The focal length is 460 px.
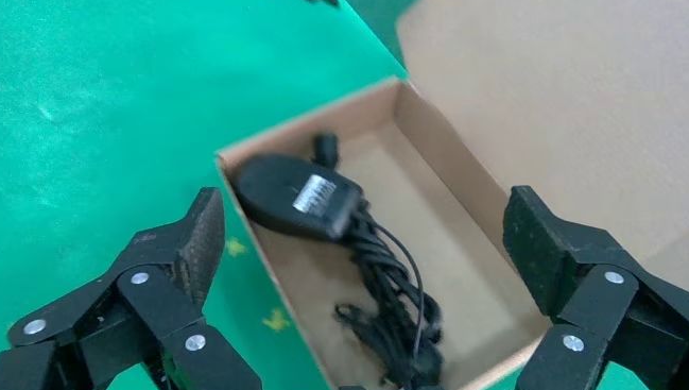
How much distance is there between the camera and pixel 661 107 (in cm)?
26.7

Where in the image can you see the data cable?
[383, 273]

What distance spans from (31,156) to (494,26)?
1.326 feet

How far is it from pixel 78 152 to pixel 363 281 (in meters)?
0.281

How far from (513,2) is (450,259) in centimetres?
20.1

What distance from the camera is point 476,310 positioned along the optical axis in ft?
1.202

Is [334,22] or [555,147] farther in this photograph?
[334,22]

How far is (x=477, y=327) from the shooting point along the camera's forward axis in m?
0.361

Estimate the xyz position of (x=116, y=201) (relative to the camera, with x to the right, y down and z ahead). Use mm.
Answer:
(-194, 5, 390)

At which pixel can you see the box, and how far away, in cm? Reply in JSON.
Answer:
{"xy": [303, 134], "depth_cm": 40.1}

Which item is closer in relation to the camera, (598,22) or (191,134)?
(598,22)

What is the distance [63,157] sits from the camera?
0.408m

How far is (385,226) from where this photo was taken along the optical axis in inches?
15.53

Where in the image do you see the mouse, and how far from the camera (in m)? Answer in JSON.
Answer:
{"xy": [292, 196], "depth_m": 0.356}

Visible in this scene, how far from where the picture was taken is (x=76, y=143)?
1.369ft

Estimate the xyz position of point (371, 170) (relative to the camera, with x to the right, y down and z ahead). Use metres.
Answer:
(0.024, -0.022, 0.421)

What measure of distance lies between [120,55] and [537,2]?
406mm

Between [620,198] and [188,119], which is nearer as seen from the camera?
[620,198]

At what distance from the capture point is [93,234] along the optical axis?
37.3 centimetres

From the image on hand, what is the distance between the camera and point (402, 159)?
0.429 meters
